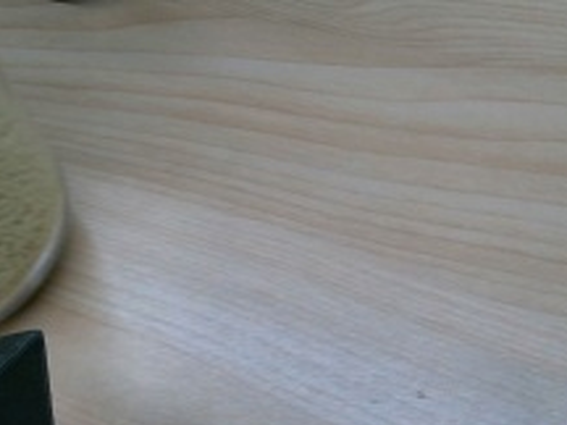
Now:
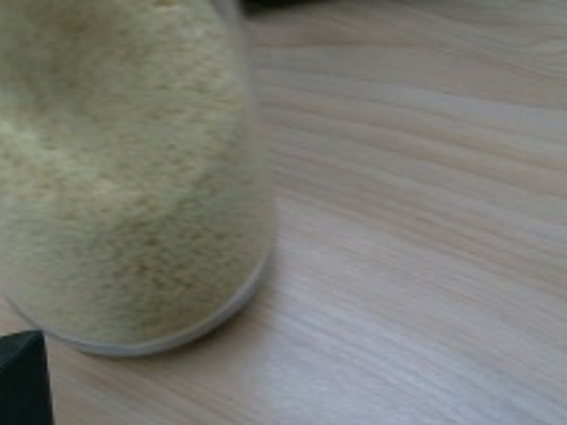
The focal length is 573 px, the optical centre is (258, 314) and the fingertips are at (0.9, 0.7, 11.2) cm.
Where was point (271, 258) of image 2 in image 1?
[69, 240]
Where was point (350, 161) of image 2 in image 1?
[164, 136]
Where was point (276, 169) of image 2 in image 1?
[86, 151]
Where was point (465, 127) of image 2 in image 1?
[282, 92]
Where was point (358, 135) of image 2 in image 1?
[174, 109]
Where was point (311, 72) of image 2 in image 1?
[132, 51]
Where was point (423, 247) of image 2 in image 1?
[233, 215]
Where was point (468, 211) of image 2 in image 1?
[279, 174]
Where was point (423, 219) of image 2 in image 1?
[234, 187]
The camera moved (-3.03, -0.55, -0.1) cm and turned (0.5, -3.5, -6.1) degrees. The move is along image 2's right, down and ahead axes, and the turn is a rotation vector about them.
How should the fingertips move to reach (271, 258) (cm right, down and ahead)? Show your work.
In image 1: (69, 240)
Lens distortion: small
Corrected for the turn = (69, 240) rotated by (-0.5, 3.5, 6.1) degrees = (116, 229)
Shift in x = 116 - 271 = -155 px
Pixels from centre = 116 - 258 = -142 px
Depth = (focal length × move right - pixels from centre × move ahead) / shift = (573 × (-3.03) - (-142) × (-0.1)) / (-155) = (-1736.19 - 14.2) / (-155) = -1750.39 / (-155) = 11.3 cm
Right of the camera = (x - centre x) × depth / focal length = (271 - 258) × 11.3 / 573 = 0.3 cm
Down from the camera = (y - centre y) × depth / focal length = (258 - 314) × 11.3 / 573 = -1.1 cm
From the fingertips = (right, down, depth) - fingertips = (0.3, -1.1, 11.3) - (0.9, 0.7, 11.2) = (-0.6, -1.8, 0.1) cm
Between the fingers? maybe
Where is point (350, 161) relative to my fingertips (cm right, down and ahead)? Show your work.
In image 1: (164, 136)
Lens distortion: small
Corrected for the turn = (164, 136) rotated by (-0.5, 3.5, 6.1) degrees = (219, 136)
Shift in x = 219 - 350 = -131 px
Pixels from centre = 219 - 258 = -39 px
Depth = (focal length × move right - pixels from centre × move ahead) / shift = (573 × (-3.03) - (-39) × (-0.1)) / (-131) = (-1736.19 - 3.9) / (-131) = -1740.09 / (-131) = 13.3 cm
Right of the camera = (x - centre x) × depth / focal length = (350 - 258) × 13.3 / 573 = 2.1 cm
Down from the camera = (y - centre y) × depth / focal length = (161 - 314) × 13.3 / 573 = -3.6 cm
From the fingertips = (right, down, depth) - fingertips = (2.1, -3.6, 13.3) - (0.9, 0.7, 11.2) = (1.2, -4.3, 2.1) cm
Between the fingers? no
